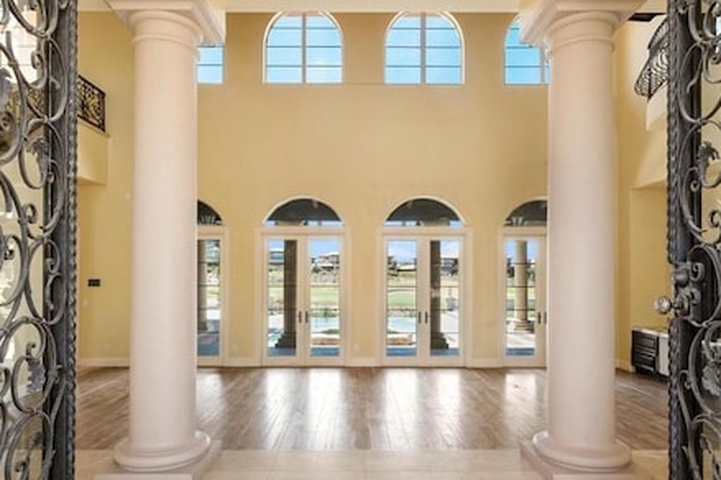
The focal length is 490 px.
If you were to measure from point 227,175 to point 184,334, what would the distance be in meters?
5.39

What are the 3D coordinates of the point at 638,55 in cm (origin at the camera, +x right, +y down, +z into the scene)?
(418, -276, 752)

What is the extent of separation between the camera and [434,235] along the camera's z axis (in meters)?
8.22

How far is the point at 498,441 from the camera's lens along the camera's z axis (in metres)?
4.10

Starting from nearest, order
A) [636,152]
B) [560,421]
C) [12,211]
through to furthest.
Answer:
[12,211], [560,421], [636,152]

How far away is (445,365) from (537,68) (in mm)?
5185

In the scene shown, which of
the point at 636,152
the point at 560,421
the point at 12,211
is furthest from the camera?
the point at 636,152

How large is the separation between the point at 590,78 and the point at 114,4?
10.2ft

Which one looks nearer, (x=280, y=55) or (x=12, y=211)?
(x=12, y=211)

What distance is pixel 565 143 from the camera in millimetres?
3255

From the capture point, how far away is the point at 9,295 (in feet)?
4.98

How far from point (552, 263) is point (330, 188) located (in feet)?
17.6

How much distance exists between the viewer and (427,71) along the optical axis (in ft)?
27.9

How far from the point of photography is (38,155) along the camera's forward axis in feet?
4.97

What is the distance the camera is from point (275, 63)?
28.2 feet

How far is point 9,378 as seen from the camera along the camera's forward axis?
138 centimetres

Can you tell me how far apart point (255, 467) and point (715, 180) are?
3206 millimetres

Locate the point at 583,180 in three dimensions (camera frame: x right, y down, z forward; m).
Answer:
(1.45, -0.38, 3.19)

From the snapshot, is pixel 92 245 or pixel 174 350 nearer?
pixel 174 350

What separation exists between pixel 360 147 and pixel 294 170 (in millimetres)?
1154

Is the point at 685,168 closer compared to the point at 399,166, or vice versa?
the point at 685,168

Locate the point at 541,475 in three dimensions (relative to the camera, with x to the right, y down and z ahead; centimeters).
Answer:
(120, 157, 315)

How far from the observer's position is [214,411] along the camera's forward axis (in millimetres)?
5161
